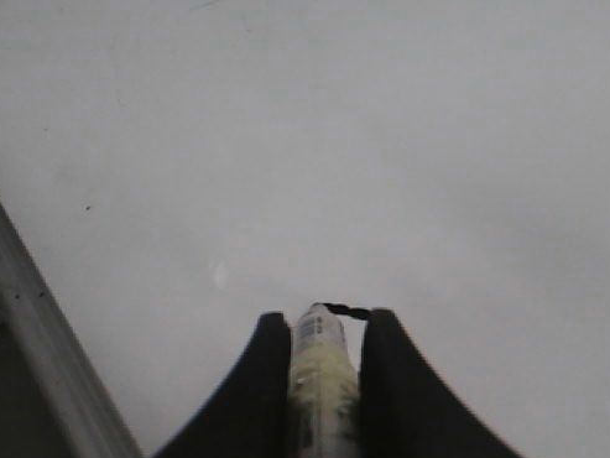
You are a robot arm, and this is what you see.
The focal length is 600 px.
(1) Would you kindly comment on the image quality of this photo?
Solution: The photo is rather soft and blurry, with dim, muted lighting.
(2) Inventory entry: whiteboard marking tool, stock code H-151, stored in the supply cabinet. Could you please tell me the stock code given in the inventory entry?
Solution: The stock code is H-151.
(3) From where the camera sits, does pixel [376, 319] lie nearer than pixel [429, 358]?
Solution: yes
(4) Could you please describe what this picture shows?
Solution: A dark gripper holds a pen-like object with its tip at a short black mark on a plain white surface, with a greyish edge running along the lower left.
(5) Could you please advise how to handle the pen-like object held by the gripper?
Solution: Keep a steady, gentle grip on it and avoid pressing its tip too hard against the white surface.
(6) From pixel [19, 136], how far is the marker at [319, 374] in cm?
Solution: 22.2
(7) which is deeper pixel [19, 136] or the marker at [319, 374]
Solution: pixel [19, 136]
